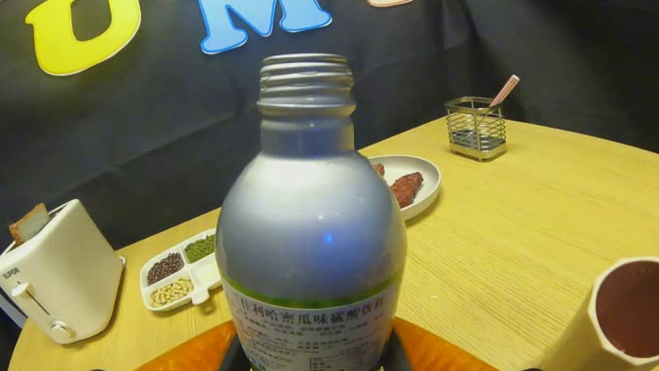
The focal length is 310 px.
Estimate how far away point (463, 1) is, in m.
0.693
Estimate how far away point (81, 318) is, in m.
0.253
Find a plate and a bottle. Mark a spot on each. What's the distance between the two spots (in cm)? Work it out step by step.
Plate: pixel (402, 165), depth ~ 47.9 cm
Bottle: pixel (310, 226), depth ~ 7.6 cm
Offset across the image ~ 15.3 cm
Depth offset = 47.9 - 7.6 = 40.3 cm
Straight-line distance = sqrt(offset across the image**2 + depth offset**2) = sqrt(15.3**2 + 40.3**2) = 43.1 cm
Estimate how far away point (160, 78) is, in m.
0.503
